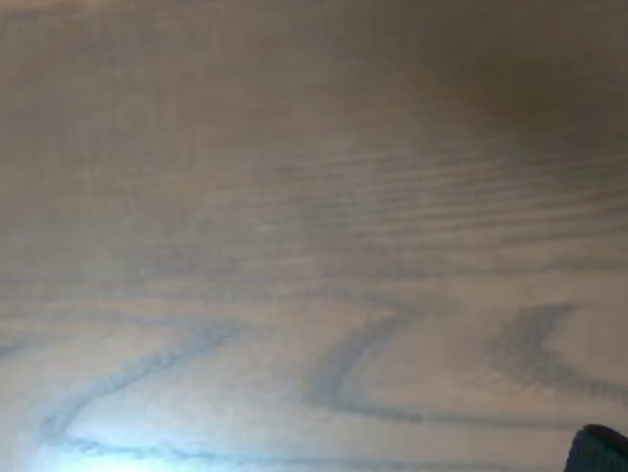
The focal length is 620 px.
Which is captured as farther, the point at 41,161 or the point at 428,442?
the point at 41,161

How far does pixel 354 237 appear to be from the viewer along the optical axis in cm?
30.6

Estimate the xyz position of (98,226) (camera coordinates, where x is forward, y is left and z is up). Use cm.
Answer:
(31.2, 11.2, 0.5)

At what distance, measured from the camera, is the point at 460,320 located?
0.299m

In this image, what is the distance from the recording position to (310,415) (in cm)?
29.7

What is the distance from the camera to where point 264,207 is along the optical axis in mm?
309

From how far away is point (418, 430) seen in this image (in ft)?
0.966

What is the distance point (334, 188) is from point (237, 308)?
7.6 centimetres

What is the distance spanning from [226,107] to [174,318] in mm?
110

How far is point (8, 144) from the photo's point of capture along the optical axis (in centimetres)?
31.9

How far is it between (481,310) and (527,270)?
0.028 metres

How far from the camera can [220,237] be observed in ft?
1.011

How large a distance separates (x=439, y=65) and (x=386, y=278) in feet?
0.354

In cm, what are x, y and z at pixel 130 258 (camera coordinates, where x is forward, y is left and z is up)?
(30.9, 9.4, -1.2)

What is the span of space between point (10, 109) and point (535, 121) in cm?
26.9

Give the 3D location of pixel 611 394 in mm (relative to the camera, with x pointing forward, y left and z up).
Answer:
(293, -135, -72)

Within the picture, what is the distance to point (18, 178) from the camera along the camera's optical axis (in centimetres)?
31.6

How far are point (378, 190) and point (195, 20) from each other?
5.14 inches

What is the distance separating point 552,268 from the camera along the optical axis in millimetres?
301
